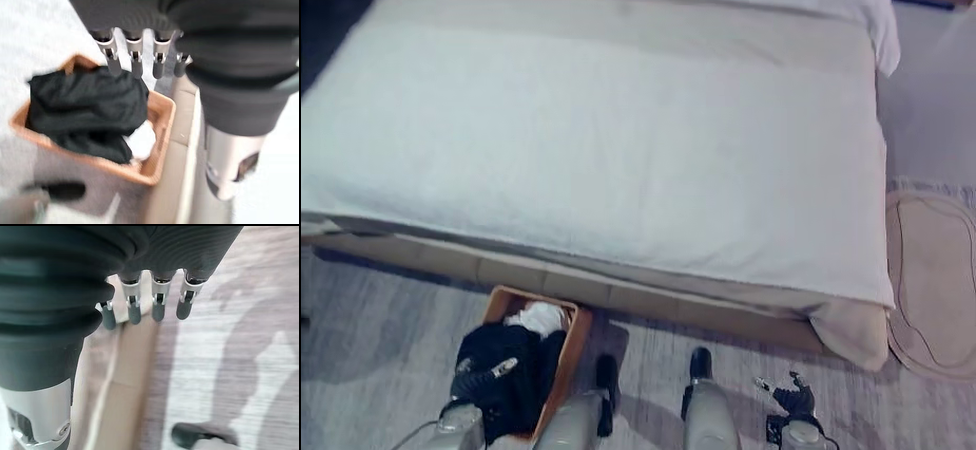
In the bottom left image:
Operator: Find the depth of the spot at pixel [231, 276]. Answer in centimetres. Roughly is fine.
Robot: ~80 centimeters.
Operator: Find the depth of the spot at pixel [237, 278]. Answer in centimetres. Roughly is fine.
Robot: ~79 centimeters.
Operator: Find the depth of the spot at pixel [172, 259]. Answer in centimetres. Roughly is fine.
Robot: ~9 centimeters.
